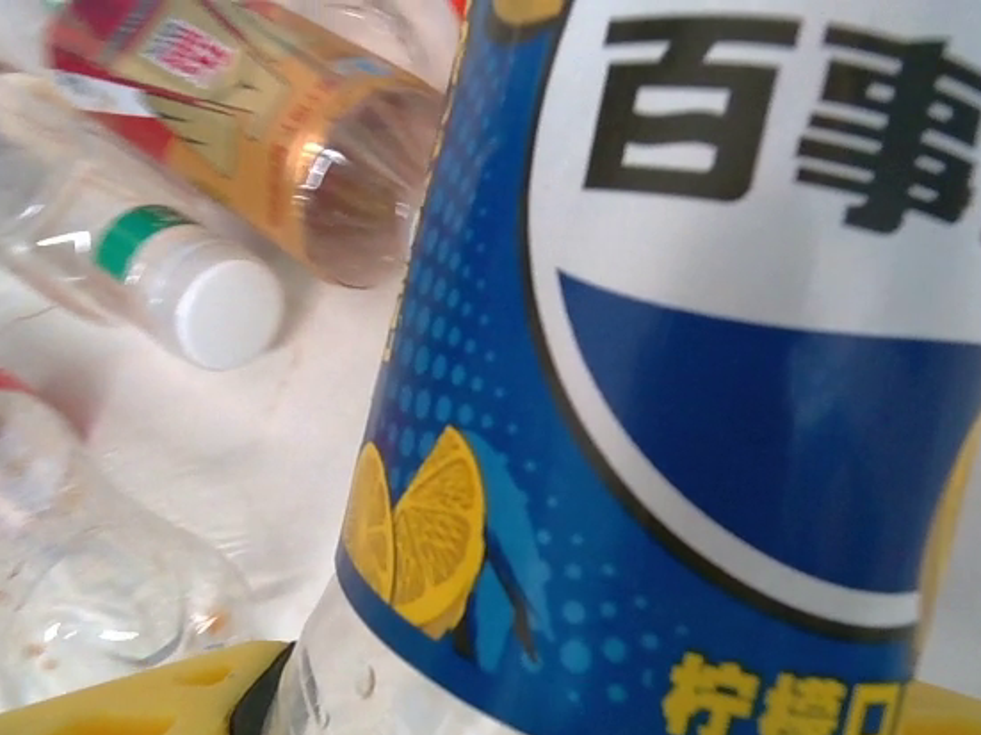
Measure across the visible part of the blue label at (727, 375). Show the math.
True size ≈ 4.8 cm
Edges: (405, 295), (975, 437)
Size in pixels = √((975 - 405)² + (437 - 295)²) = 587 px
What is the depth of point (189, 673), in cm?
7.9
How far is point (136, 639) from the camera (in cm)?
17.9
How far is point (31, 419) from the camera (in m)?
0.221
